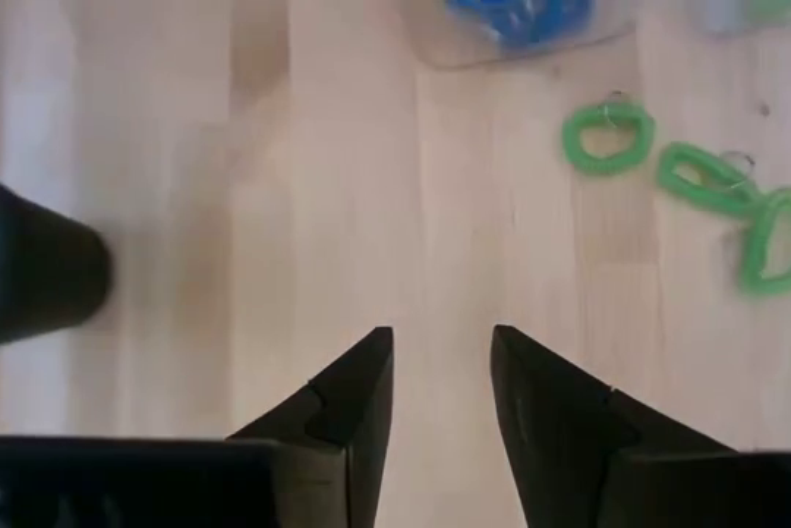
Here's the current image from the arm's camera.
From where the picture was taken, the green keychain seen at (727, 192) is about twenty-seven centimetres away.
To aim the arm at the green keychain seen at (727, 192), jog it eighteen centimetres to the right and zero centimetres up.
